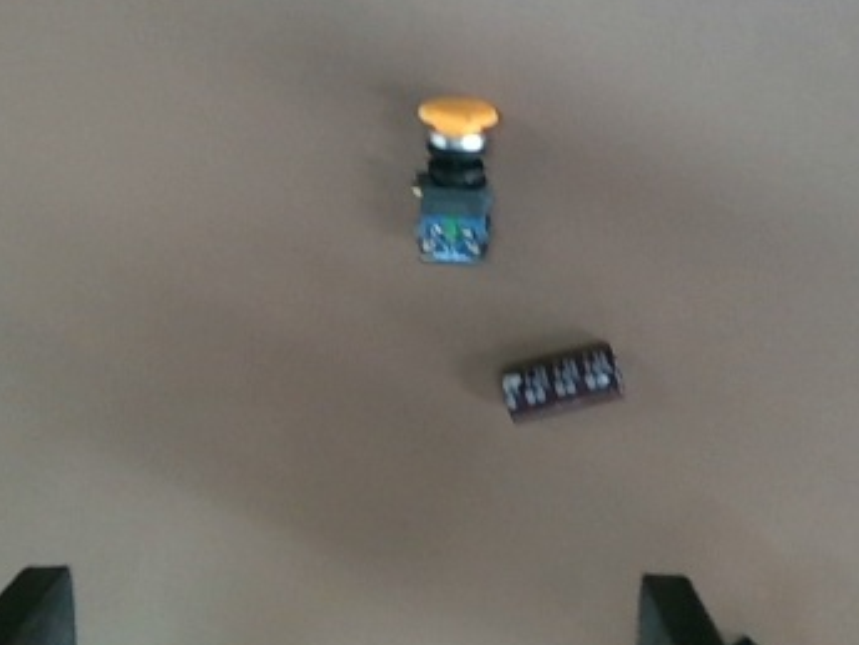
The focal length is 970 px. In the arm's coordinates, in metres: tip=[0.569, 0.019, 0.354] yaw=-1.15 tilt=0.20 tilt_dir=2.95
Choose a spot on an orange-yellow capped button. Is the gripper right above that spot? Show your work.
Orange-yellow capped button: pixel (456, 173)
Where the gripper would land: (476, 184)
Offset right in the picture: about -0.009 m
Offset up in the picture: about 0.006 m
Picture right, in the arm's axes = (cos(yaw), sin(yaw)) = (cos(-1.15), sin(-1.15)) = (0.408, -0.913)
Picture up, in the arm's axes = (-sin(yaw), cos(yaw)) = (0.913, 0.408)
Move = offset right * picture right + offset up * picture up = -0.009 * (0.408, -0.913) + 0.006 * (0.913, 0.408) = (0.002, 0.011) m
Goal = tip + move = (0.569, 0.019) + (0.002, 0.011) = (0.571, 0.030) m
Distance to move = sqrt(0.002^2 + 0.011^2) = 0.011 m
Lined up (within 0.02 m)? 0.011 < 0.02, so yes
